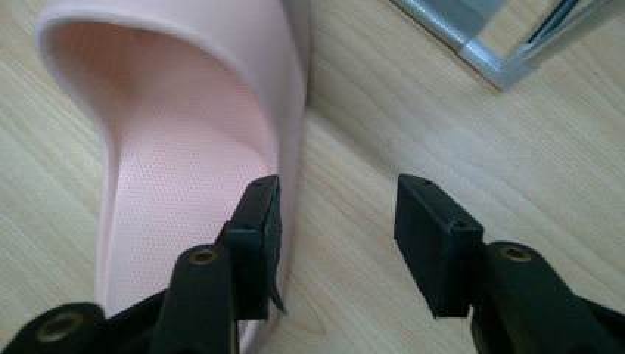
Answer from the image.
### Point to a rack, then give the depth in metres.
(478,36), 0.190 meters

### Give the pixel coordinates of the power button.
I don't see a power button.

